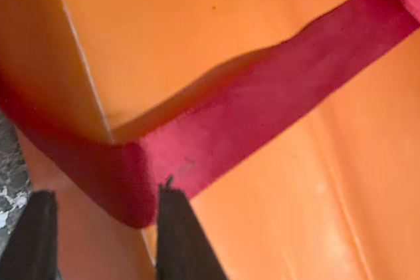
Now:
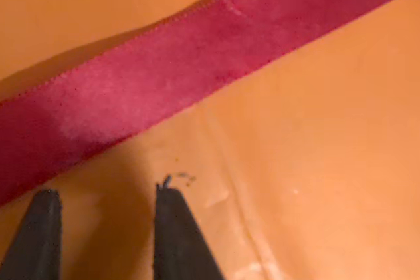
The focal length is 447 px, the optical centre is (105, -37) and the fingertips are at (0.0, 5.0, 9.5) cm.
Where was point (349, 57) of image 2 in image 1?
[395, 72]
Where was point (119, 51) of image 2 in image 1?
[261, 67]
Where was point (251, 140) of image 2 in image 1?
[340, 142]
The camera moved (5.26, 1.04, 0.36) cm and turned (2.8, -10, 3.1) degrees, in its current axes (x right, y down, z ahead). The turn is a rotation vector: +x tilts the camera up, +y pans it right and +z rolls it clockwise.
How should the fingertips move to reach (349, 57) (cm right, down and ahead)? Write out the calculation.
Same point in image 1: (395, 72)
Lens distortion: small
Without the rotation = (395, 72) rotated by (-2.8, 10, -3.1) degrees = (534, 93)
Shift in x = 534 - 349 = 185 px
Pixels from centre = 534 - 105 = 429 px
Depth = (focal length · move right - pixels from centre · move ahead) / shift = (447 · 5.26 - 429 · 0.36) / 185 = (2351.22 - 154.44) / 185 = 2196.78 / 185 = 11.9 cm
Right of the camera ≈ 6.5 cm
Down from the camera ≈ 2.3 cm
Offset = (right, down, depth) - fingertips = (6.5, 2.3, 11.9) - (0.0, 5.0, 9.5) = (6.5, -2.7, 2.4) cm
Would closing now pinch that exact spot? no
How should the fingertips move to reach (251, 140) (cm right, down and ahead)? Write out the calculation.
Same point in image 1: (340, 142)
Lens distortion: small
Without the rotation = (340, 142) rotated by (-2.8, 10, -3.1) degrees = (470, 175)
Shift in x = 470 - 251 = 219 px
Pixels from centre = 470 - 105 = 365 px
Depth = (focal length · move right - pixels from centre · move ahead) / shift = (447 · 5.26 - 365 · 0.36) / 219 = (2351.22 - 131.4) / 219 = 2219.82 / 219 = 10.1 cm
Right of the camera ≈ 3.3 cm
Down from the camera ≈ 3.7 cm
Offset = (right, down, depth) - fingertips = (3.3, 3.7, 10.1) - (0.0, 5.0, 9.5) = (3.3, -1.3, 0.6) cm
Would closing now pinch that exact spot? maybe
